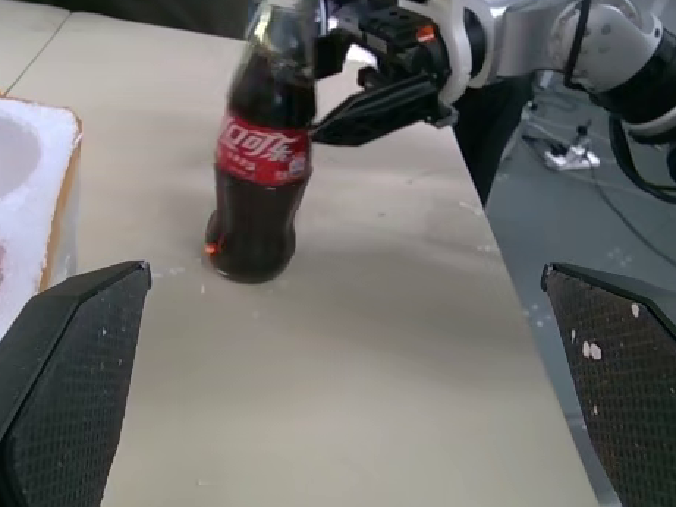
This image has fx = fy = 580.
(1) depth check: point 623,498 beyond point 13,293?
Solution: Nope
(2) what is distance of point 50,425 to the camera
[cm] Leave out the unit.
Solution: 6.3
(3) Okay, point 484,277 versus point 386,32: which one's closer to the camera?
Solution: point 386,32
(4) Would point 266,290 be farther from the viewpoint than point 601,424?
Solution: Yep
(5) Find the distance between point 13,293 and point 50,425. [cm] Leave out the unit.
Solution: 14.9
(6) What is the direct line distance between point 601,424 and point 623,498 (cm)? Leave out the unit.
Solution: 1.0
